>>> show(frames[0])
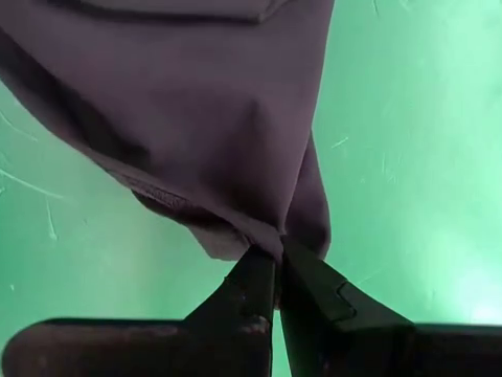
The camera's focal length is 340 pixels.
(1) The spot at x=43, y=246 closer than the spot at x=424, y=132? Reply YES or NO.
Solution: YES
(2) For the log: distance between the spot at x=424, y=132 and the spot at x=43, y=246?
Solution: Roughly 0.209 meters in a straight line.
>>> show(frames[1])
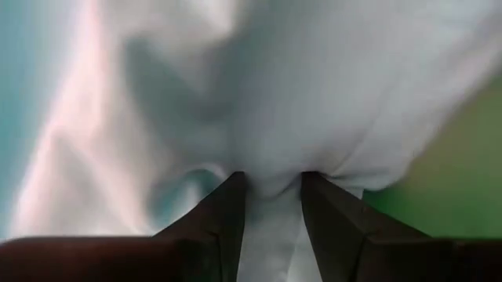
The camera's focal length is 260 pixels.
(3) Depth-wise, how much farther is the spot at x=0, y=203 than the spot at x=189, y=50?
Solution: 0.037 meters behind.
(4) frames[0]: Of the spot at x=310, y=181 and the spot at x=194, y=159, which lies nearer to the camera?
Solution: That would be the spot at x=194, y=159.
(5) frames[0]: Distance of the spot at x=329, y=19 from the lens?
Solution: About 0.162 meters from the camera.
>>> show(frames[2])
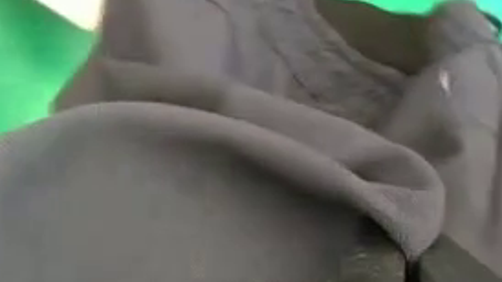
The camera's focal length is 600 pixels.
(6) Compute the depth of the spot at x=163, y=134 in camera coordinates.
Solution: It's about 0.147 meters away.
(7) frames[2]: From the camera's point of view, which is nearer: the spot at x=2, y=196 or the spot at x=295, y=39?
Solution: The spot at x=2, y=196.
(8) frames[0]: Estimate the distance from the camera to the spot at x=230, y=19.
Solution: 0.150 meters or so.
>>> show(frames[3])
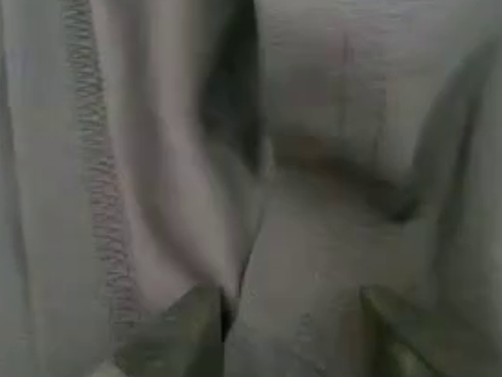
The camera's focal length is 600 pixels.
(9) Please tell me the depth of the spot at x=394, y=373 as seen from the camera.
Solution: Close to 0.084 meters.
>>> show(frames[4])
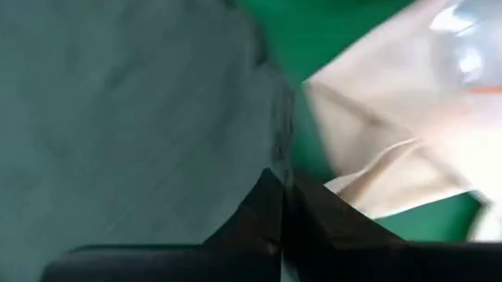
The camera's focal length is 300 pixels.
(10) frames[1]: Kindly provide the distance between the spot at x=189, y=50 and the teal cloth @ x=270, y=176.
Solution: Close to 0.060 meters.
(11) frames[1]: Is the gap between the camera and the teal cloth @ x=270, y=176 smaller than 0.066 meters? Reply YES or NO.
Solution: NO
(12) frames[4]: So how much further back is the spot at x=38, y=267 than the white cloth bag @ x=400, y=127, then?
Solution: 0.029 meters.
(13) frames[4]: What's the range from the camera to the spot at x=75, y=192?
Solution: Depth: 0.189 meters.
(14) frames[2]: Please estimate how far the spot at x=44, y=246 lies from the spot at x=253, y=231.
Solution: 0.054 meters or so.
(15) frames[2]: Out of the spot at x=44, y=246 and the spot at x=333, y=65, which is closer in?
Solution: The spot at x=44, y=246 is in front.
